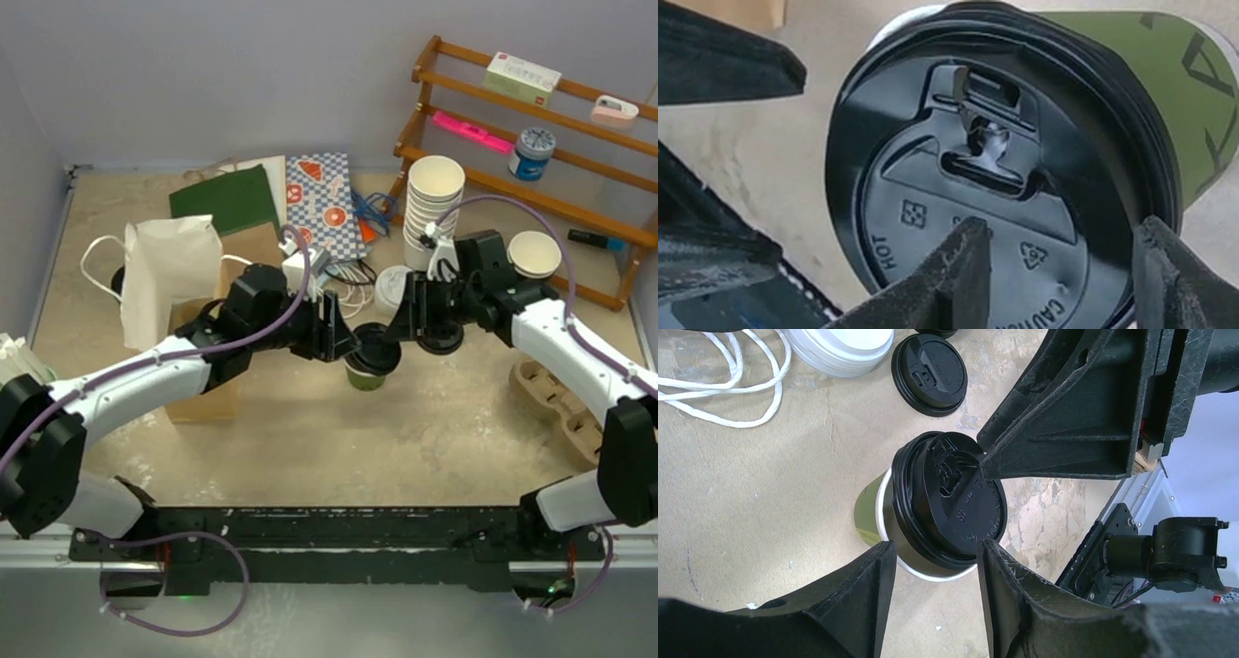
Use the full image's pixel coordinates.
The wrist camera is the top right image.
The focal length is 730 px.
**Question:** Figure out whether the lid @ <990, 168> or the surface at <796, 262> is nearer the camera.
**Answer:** the lid @ <990, 168>

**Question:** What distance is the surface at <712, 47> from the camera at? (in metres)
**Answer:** about 0.182 m

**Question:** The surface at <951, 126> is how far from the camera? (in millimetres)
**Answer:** about 164 mm

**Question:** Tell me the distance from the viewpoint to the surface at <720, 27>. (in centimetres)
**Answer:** about 18.4 cm

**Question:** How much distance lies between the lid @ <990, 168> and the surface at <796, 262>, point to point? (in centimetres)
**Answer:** about 32.7 cm

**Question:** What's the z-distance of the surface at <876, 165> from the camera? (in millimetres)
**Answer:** about 179 mm

